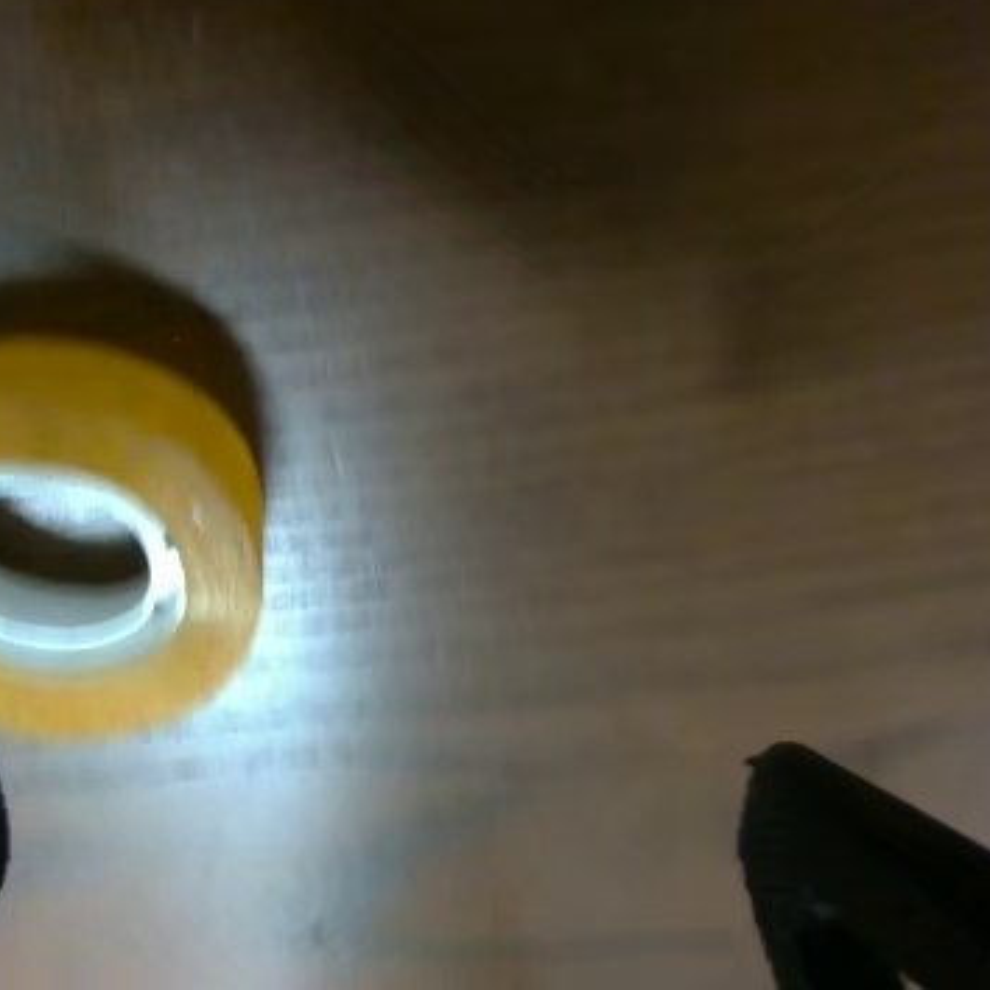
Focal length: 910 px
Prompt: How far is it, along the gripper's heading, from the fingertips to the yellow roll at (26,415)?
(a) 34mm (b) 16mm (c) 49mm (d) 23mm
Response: a

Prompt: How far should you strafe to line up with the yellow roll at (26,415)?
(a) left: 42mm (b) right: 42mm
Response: a

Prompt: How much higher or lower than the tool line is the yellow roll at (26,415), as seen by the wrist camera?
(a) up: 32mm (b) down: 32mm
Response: a

